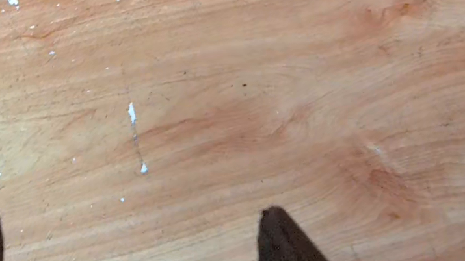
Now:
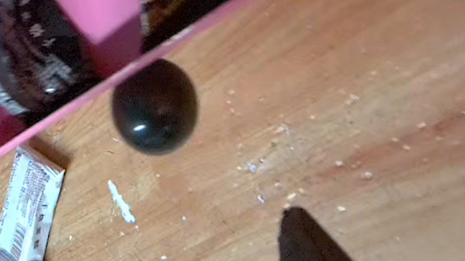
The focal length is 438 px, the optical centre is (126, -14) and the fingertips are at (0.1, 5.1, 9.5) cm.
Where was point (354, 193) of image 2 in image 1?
[175, 1]
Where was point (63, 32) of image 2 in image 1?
out of view
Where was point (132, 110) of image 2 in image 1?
out of view
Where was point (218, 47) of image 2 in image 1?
out of view
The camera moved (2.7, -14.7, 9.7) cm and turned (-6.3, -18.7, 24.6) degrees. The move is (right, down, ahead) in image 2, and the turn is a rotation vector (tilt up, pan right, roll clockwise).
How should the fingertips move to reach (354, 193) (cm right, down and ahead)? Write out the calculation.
In image 1: (175, 1)
Lens distortion: small
With the camera's turn undone = (175, 1) rotated by (6.3, 18.7, -24.6) degrees = (318, -104)
Shift in y = -104 - 193 = -297 px
Pixels from centre = -104 - (-14) = -90 px
Depth = (focal length * move down - pixels from centre * move ahead) / shift = (438 * (-14.7) - (-90) * 9.7) / (-297) = (-6438.6 - (-873)) / (-297) = -5565.6 / (-297) = 18.7 cm
Right of the camera ~ 9.7 cm
Down from the camera ~ 8.4 cm
From the fingertips = (right, down, depth) - fingertips = (9.7, 8.4, 18.7) - (0.1, 5.1, 9.5) = (9.6, 3.3, 9.2) cm
Between the fingers? no
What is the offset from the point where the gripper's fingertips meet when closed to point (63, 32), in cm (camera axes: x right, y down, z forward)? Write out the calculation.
In image 1: out of view, so can't triangulate
Estimated depth ~ 18.5 cm
Right of the camera = (x - centre x) * depth / focal length = (63 - 126) * 18.5 / 438 = -2.7 cm
Down from the camera = (y - centre y) * depth / focal length = (32 - (-14)) * 18.5 / 438 = 1.9 cm
From the fingertips = (right, down, depth) - fingertips = (-2.7, 1.9, 18.5) - (0.1, 5.1, 9.5) = (-2.8, -3.2, 9.0) cm
Between the fingers? no
